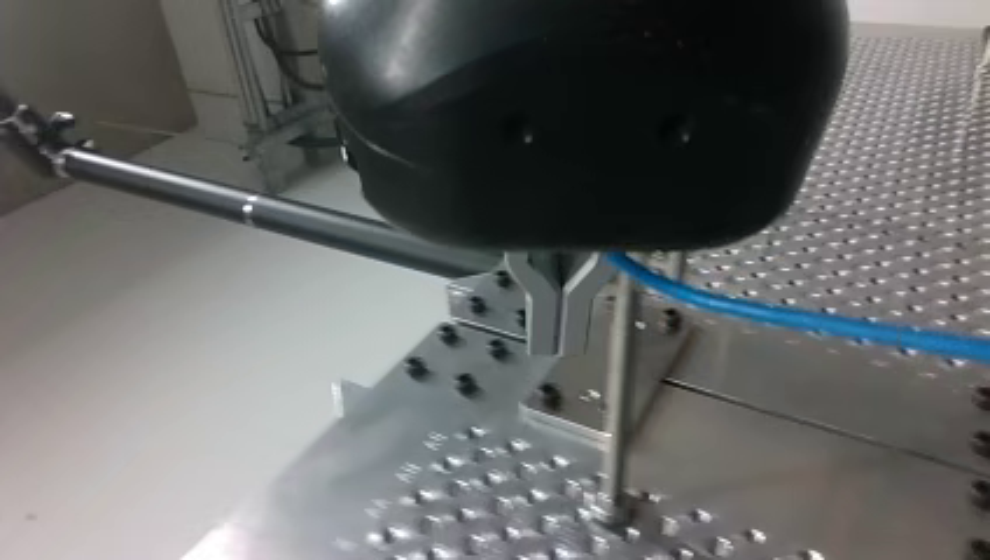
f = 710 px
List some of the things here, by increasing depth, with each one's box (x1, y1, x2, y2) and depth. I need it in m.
thin metal rod: [600, 275, 640, 523]; 0.230 m
black bolt: [537, 383, 563, 411]; 0.320 m
metal mounting plate: [521, 296, 691, 443]; 0.335 m
black bolt: [455, 373, 479, 399]; 0.337 m
black bolt: [404, 357, 430, 380]; 0.349 m
black bolt: [661, 308, 684, 334]; 0.364 m
black metal pole: [56, 149, 500, 278]; 0.538 m
metal frame: [217, 0, 329, 194]; 2.122 m

